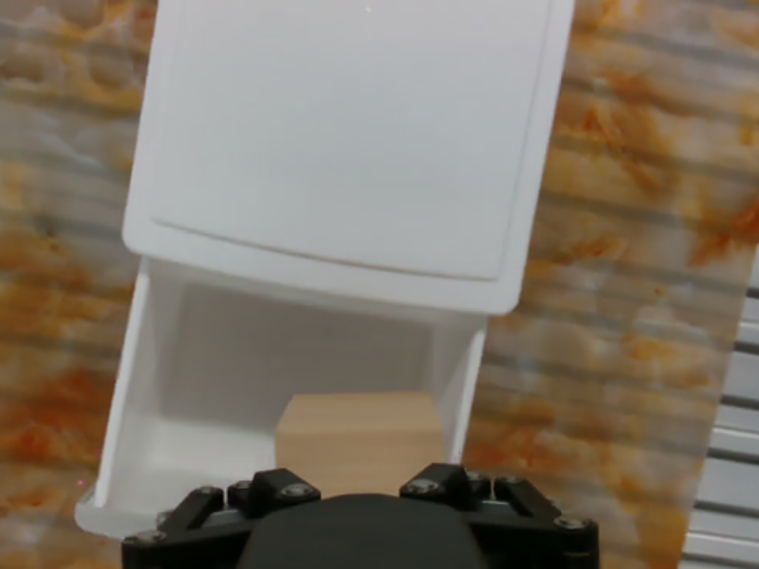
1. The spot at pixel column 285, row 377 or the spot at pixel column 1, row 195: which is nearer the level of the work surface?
The spot at pixel column 1, row 195
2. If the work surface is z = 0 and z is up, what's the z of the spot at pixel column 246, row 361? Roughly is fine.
9 cm
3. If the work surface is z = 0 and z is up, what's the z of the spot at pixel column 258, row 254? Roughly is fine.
20 cm
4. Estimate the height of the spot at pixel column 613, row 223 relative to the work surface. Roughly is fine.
0 cm
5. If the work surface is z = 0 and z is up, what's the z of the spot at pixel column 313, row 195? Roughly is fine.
20 cm
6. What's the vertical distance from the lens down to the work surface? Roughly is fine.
50 cm
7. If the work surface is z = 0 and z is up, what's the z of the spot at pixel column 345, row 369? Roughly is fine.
9 cm
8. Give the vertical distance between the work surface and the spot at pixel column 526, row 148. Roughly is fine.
20 cm
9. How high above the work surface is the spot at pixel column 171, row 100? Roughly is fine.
20 cm
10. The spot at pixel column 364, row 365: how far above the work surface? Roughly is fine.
10 cm
